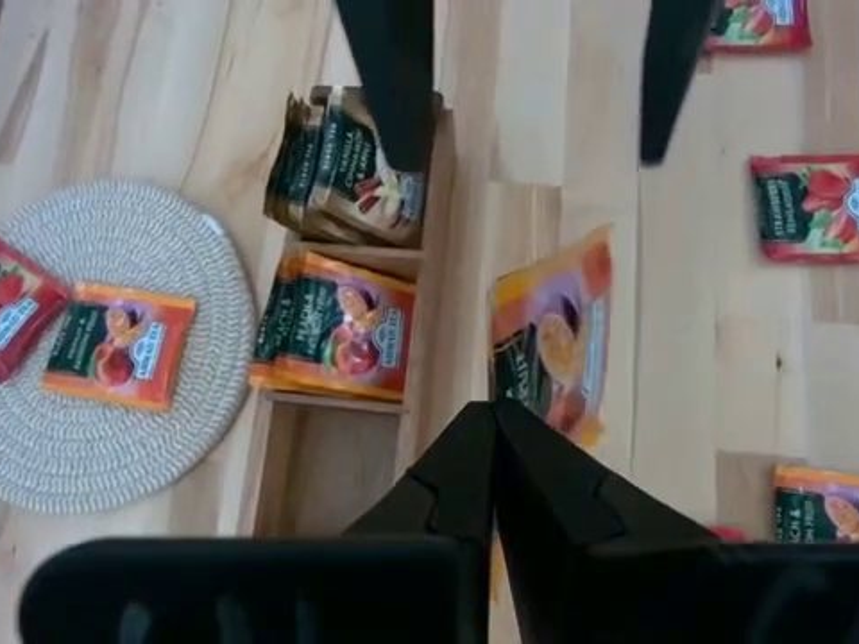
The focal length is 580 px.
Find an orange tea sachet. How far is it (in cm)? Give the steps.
Position in the image: (119, 349)
Edge pixels: (108, 401), (129, 289)
Apparent span = √((129 - 108)² + (401 - 289)²) = 114 px
Physical span ≈ 6.6 cm
Depth = focal length × physical span / apparent span = 580 × 6.6 / 114 = 33.6 cm
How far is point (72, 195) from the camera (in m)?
0.357
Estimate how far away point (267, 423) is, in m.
0.276
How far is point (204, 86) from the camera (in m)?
0.377
